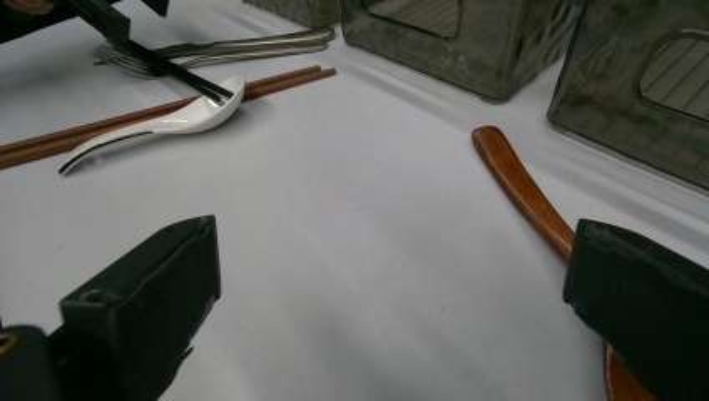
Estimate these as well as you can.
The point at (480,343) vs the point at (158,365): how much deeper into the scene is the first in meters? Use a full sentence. Relative to the camera, the point at (480,343) is deeper than the point at (158,365) by 0.070 meters.
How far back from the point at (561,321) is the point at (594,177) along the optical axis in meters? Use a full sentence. Taking the point at (561,321) as the reference, the point at (594,177) is farther away by 0.040 meters.
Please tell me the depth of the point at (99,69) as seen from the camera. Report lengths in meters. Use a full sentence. The picture puts the point at (99,69) at a depth of 0.334 meters.
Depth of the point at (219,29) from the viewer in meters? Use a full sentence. From the viewpoint of this photo, the point at (219,29) is 0.353 meters away.
